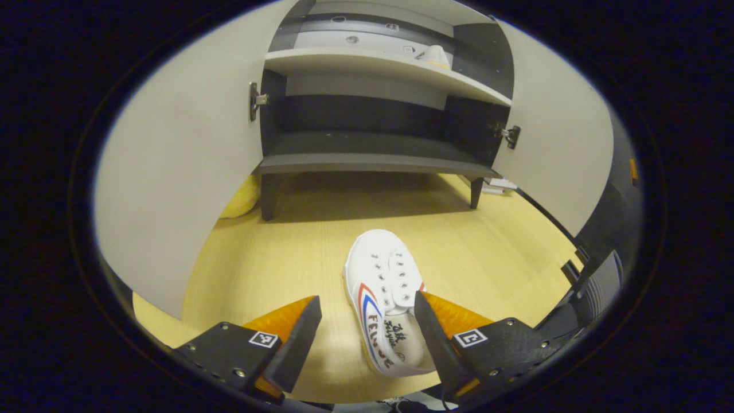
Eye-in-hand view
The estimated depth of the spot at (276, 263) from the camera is 0.23 m.
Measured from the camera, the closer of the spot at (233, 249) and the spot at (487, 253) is the spot at (233, 249).
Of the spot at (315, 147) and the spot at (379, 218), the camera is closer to the spot at (315, 147).
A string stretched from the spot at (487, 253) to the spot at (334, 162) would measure 0.32 m.
